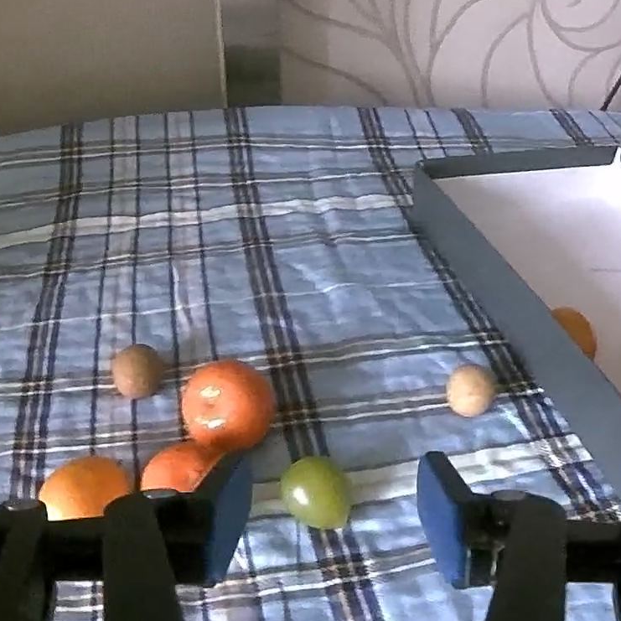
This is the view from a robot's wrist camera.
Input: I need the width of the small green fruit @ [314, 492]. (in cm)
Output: 3 centimeters
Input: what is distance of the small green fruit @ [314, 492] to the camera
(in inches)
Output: 9 inches
